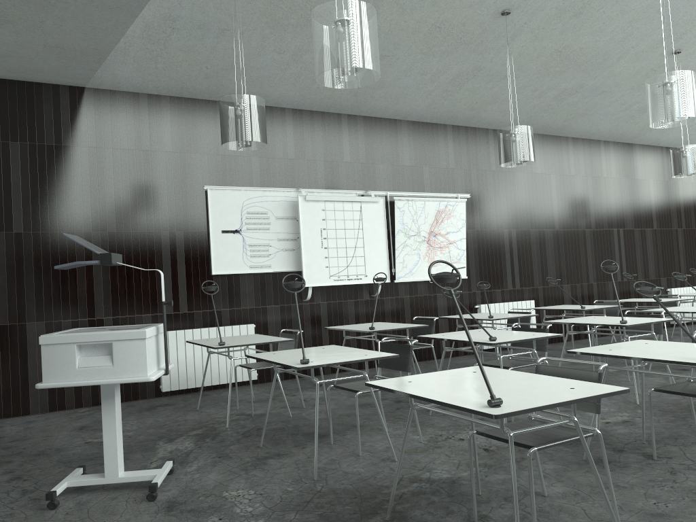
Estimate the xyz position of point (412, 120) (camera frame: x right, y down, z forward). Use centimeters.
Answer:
(88, -191, 822)

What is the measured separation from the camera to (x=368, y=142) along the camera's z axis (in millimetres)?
7830

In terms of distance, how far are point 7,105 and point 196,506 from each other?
4.62 meters

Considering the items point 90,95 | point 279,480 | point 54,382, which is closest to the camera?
point 54,382

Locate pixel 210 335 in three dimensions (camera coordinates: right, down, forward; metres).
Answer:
(-1.50, 0.81, 6.56)

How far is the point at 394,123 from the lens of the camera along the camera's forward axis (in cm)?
807

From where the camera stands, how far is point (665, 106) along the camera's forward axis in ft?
15.3

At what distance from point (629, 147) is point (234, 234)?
732 centimetres

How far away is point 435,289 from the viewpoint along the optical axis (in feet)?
26.8

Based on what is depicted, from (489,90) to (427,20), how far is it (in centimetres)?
187

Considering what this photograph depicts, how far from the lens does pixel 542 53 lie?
23.8ft

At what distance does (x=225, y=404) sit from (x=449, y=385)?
370 centimetres

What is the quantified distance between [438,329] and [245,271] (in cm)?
284

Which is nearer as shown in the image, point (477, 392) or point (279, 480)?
point (477, 392)

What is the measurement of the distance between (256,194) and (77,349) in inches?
155

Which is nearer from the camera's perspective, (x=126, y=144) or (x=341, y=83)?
(x=341, y=83)

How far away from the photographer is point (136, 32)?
5.64 m

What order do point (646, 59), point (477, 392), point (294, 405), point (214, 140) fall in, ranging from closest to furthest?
point (477, 392)
point (294, 405)
point (214, 140)
point (646, 59)

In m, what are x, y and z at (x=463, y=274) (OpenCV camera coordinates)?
(1.59, 0.18, 8.33)

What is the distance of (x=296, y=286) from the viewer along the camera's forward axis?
376 cm

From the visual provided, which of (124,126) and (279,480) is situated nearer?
(279,480)

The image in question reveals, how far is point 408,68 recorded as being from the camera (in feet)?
23.1

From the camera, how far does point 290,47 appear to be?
20.5 feet
